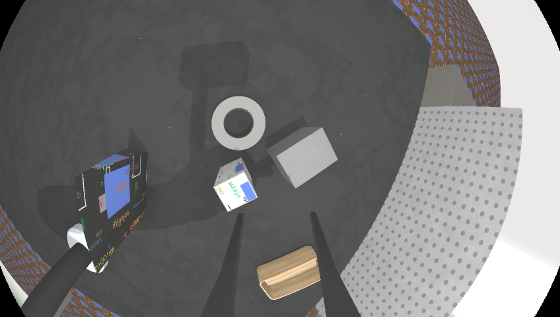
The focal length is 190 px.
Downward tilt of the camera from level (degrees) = 74
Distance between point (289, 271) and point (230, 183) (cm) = 20.5
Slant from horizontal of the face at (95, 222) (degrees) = 90
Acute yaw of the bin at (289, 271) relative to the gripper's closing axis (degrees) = 20
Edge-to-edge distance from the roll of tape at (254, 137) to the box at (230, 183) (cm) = 1.0
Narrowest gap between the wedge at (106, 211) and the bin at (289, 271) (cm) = 17.5
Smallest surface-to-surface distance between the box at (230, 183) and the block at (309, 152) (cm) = 3.1
